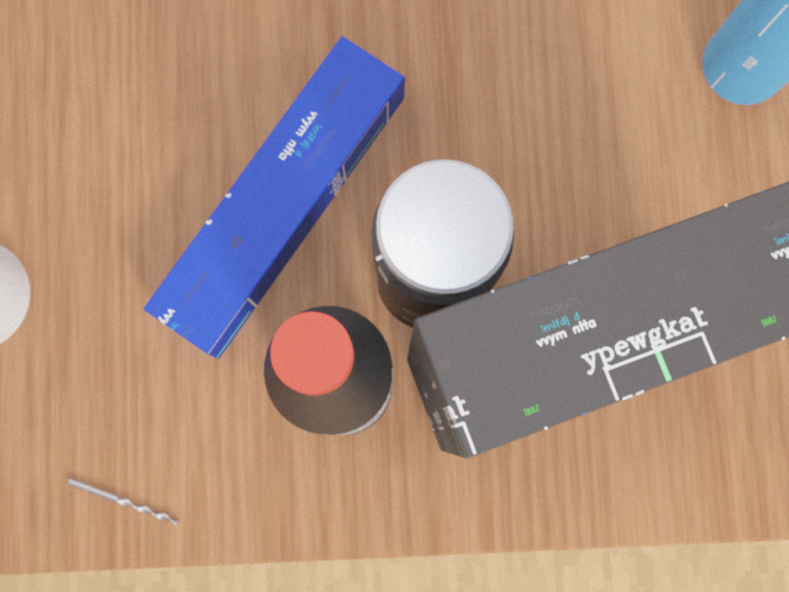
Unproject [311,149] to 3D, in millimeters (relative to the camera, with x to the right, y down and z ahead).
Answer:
(-49, -86, 562)

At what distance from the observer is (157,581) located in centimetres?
137.4

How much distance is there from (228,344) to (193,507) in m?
0.10

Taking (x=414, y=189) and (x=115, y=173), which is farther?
(x=115, y=173)

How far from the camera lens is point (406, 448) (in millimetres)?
575

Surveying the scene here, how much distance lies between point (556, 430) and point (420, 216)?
19.6 cm

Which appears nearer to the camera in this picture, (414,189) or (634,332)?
(634,332)

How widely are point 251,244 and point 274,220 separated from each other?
0.063 ft

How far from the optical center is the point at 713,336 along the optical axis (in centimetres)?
37.6

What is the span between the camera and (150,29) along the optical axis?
2.012 ft

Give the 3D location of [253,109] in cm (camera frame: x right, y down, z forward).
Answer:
(-8.9, -11.8, 60.6)

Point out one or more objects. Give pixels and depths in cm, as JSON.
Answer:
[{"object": "bottle", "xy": [326, 367], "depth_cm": 35.1}]

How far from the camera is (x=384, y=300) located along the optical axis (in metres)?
0.56

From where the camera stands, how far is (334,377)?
1.150ft

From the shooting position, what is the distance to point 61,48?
611 mm

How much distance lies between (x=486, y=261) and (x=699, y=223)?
10.1 centimetres

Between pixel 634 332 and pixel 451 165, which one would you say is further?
pixel 451 165

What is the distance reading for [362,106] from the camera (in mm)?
566
